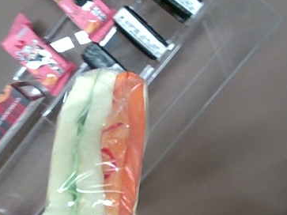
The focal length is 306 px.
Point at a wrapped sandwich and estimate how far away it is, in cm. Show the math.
Pixel: (94, 187)
Opposite edges: (47, 187), (138, 197)
Size in pixels = √((138 − 47)² + (197 − 187)²) = 92 px
Real size ≈ 4.1 cm
Distance = focal length × real size ÷ size in pixels = 306 × 4.1 ÷ 92 = 13.6 cm
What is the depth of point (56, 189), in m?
0.135
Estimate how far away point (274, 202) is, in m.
0.536
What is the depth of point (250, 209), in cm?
53.9
